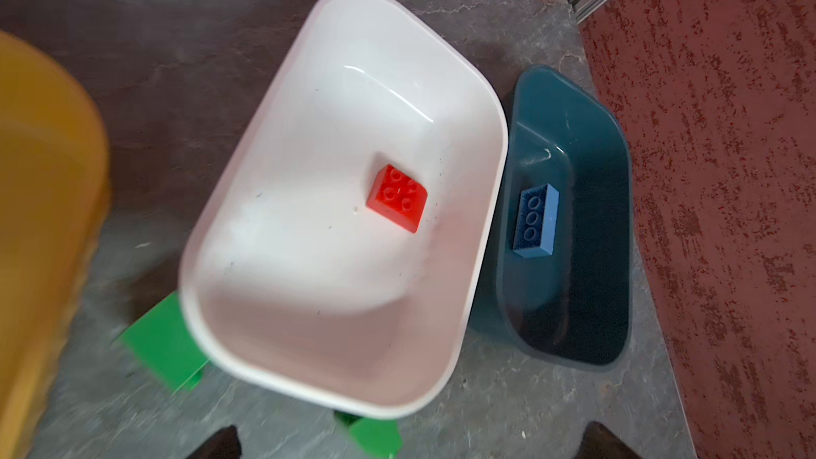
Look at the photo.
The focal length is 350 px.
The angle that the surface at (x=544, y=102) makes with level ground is 82 degrees.
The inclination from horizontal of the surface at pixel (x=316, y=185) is 1 degree.
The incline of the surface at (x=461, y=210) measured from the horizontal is 81 degrees.
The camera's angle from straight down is 31 degrees.
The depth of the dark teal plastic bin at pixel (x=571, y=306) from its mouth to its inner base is 63mm.
